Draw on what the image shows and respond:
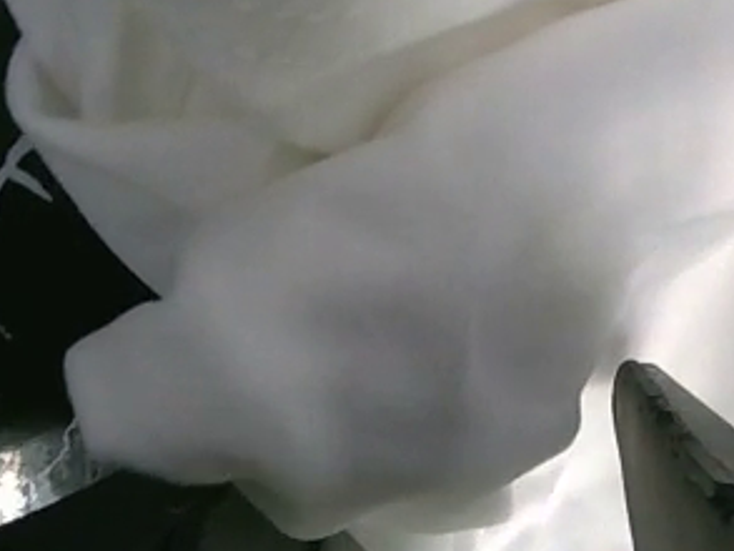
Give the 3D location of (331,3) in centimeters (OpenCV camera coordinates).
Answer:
(-0.4, -3.0, 10.9)

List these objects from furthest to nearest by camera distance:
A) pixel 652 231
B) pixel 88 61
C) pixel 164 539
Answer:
pixel 652 231 > pixel 88 61 > pixel 164 539

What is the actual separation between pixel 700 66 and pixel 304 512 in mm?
74

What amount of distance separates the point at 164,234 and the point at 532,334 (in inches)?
1.84

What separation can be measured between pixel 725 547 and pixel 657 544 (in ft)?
0.105

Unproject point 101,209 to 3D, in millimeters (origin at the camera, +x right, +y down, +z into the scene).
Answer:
(-29, -7, 112)

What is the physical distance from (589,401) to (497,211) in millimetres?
47

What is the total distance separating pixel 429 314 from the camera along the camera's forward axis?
11.6 centimetres

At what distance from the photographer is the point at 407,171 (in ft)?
0.369

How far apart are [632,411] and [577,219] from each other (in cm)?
3.2

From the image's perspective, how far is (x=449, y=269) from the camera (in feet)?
0.380

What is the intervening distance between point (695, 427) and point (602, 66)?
0.045 m

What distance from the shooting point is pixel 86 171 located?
0.353 ft

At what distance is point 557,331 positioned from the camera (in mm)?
126

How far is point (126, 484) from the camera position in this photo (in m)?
0.097

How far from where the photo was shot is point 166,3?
103 millimetres

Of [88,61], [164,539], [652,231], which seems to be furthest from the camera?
[652,231]

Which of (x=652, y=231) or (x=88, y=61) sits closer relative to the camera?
(x=88, y=61)

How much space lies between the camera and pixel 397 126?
117 mm

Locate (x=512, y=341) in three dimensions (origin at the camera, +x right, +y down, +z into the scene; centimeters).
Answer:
(1.9, 0.8, 12.3)

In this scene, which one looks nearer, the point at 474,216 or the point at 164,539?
the point at 164,539

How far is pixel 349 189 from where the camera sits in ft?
0.365

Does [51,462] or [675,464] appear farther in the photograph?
[51,462]
